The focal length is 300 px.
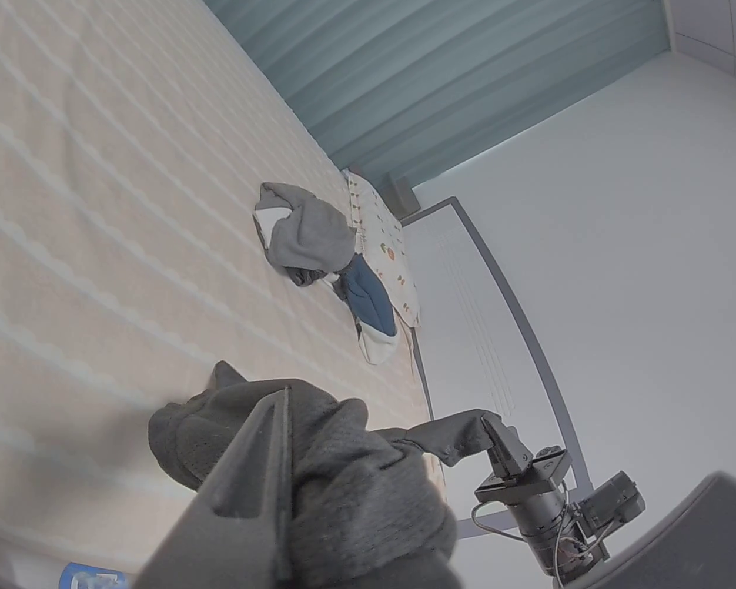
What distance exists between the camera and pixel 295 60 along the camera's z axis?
119.6 centimetres

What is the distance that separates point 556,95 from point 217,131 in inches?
79.04

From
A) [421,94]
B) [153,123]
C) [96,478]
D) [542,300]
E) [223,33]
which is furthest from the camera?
[421,94]

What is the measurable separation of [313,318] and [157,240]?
1.183 ft

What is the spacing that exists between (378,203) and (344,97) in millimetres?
618

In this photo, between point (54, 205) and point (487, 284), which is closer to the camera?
point (54, 205)

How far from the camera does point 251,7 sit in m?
0.951

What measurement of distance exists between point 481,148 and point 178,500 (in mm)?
2086

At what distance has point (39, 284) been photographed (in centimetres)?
16.6

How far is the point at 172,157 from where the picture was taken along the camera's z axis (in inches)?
14.75

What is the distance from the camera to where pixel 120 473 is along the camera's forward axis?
195mm

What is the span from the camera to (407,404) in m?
0.970

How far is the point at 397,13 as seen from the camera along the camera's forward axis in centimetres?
110.2

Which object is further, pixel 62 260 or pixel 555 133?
pixel 555 133

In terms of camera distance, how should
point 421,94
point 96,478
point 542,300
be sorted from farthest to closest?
point 421,94 > point 542,300 > point 96,478

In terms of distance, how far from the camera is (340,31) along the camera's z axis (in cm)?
113.1

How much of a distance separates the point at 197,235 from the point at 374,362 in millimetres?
570

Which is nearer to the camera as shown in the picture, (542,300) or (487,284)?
(542,300)

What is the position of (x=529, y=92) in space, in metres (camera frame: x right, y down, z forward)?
(1.024, -1.119, 1.508)

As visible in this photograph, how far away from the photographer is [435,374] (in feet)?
3.836

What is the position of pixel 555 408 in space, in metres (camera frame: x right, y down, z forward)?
(0.601, 0.367, 0.913)

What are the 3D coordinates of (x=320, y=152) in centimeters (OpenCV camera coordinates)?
(-19.5, -62.6, 124.3)

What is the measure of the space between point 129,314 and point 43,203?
146 millimetres
